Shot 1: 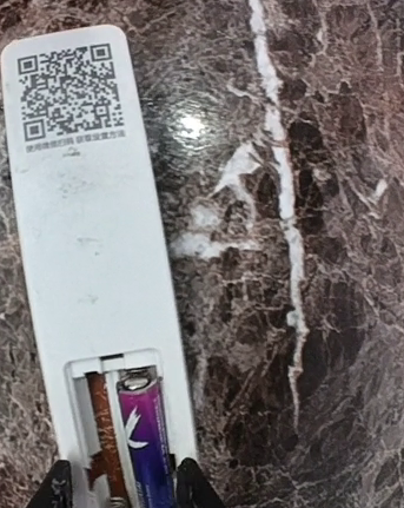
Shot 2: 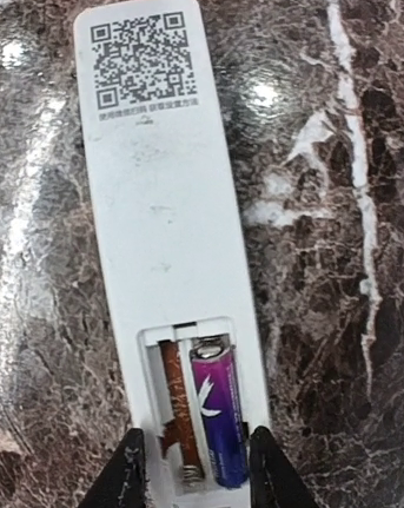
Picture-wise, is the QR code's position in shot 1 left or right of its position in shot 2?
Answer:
left
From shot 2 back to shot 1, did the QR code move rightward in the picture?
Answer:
no
